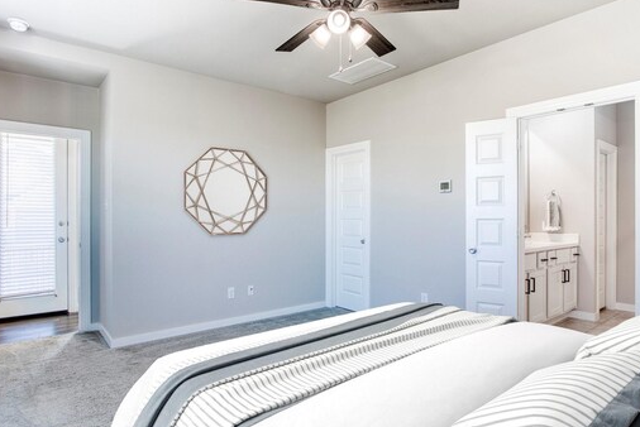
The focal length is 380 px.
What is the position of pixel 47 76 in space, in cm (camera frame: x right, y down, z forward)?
(-275, -138, 397)

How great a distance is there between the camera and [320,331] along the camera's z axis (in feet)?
5.71

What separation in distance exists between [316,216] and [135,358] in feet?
8.81

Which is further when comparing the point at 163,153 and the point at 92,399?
the point at 163,153

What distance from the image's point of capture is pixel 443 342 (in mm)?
1576

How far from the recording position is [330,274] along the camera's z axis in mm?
5179

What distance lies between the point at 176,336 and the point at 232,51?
2899mm

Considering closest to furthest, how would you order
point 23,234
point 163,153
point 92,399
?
point 92,399
point 163,153
point 23,234

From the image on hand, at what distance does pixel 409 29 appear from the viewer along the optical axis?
3197mm

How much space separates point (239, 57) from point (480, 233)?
2.84 meters

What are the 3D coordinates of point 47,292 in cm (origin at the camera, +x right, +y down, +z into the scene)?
(-345, 101, 492)

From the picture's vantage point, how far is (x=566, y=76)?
3029mm

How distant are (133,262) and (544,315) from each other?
4199mm

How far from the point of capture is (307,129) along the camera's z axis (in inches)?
202

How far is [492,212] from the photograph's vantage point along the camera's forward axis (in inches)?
133

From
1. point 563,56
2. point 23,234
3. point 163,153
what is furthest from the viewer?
point 23,234

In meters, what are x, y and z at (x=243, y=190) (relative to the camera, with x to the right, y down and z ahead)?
(-0.89, -0.27, 4.51)

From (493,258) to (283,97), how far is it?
3147 millimetres

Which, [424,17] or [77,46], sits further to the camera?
[77,46]

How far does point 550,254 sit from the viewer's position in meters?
4.04

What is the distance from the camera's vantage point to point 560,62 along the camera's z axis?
3055mm

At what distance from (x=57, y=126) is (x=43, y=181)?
116 cm
